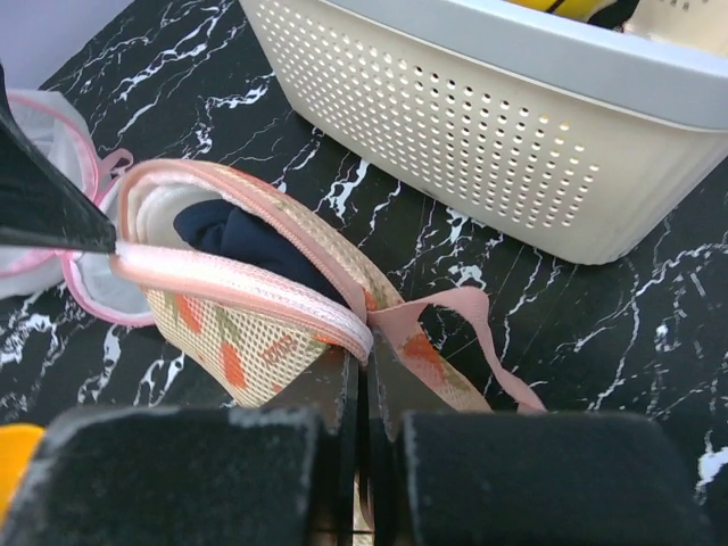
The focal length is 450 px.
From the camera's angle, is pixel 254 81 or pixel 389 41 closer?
pixel 389 41

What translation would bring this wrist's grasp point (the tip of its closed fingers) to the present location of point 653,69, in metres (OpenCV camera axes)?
(0.102, -0.092, 0.006)

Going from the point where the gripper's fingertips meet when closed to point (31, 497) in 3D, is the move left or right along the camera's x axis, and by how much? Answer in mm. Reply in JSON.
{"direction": "left", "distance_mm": 22}

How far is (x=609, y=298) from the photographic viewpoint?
0.318 m

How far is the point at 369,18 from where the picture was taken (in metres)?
0.216

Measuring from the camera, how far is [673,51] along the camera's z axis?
0.152 meters

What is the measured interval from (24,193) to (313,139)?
252mm

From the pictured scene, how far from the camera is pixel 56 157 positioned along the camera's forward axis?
38.3 cm

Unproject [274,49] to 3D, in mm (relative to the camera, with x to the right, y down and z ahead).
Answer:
(-72, -174, 338)

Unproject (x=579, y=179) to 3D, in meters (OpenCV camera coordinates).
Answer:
(0.113, -0.053, 0.238)

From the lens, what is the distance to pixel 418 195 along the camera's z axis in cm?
37.5

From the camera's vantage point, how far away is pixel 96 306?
34.9cm

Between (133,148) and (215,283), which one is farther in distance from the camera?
(133,148)

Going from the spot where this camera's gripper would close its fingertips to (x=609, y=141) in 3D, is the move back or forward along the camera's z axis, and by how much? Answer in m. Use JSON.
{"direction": "forward", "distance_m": 0.053}

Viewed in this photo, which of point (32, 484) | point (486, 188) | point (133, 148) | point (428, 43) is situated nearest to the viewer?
point (32, 484)

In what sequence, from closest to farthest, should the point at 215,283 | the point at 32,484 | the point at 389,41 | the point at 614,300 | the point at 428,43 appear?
the point at 32,484
the point at 215,283
the point at 428,43
the point at 389,41
the point at 614,300

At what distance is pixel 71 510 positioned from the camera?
30 mm

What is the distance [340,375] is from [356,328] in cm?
1.8

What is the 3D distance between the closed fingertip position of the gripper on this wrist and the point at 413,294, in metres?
0.196

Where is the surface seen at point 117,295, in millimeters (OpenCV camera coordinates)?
(-205, 14, 361)

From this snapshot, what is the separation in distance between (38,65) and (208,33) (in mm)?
216

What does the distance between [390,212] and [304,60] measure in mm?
132

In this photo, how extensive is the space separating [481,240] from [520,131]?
0.128 m

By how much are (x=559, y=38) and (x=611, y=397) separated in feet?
0.757

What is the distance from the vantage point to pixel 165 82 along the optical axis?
1.561ft

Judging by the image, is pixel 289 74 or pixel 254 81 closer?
pixel 289 74

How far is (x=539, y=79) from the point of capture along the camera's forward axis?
0.184 meters
